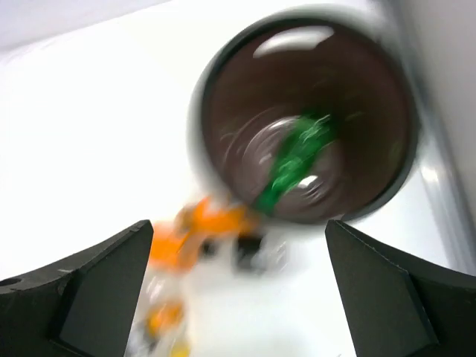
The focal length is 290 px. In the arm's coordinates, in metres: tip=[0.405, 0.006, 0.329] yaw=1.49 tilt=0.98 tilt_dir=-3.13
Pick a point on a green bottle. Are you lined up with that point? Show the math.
Green bottle: pixel (311, 133)
Where the gripper would land, going straight down: (268, 220)
Gap right in the picture ≈ 0.073 m
Gap up in the picture ≈ 0.138 m
Picture right, in the arm's axes = (cos(yaw), sin(yaw)) = (cos(1.49), sin(1.49)) = (0.081, 0.997)
Picture up, in the arm's axes = (-sin(yaw), cos(yaw)) = (-0.997, 0.081)
Move = gap right * picture right + gap up * picture up = 0.073 * (0.081, 0.997) + 0.138 * (-0.997, 0.081) = (-0.132, 0.084) m
Target = tip + move = (0.405, 0.006) + (-0.132, 0.084) = (0.273, 0.090) m
Length of the move = sqrt((-0.132)^2 + 0.084^2) = 0.156 m
Lined up (within 0.02 m)? 0.156 >= 0.02, so no
